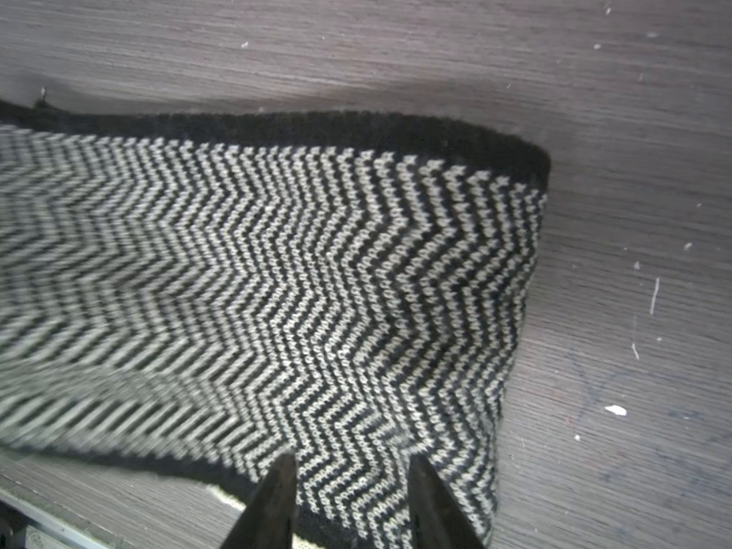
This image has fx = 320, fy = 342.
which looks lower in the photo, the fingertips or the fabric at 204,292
the fingertips
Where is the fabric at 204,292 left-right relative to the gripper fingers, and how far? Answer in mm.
left: 89 mm
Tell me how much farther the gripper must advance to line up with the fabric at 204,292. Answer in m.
0.094 m
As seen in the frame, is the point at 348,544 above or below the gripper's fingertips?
below
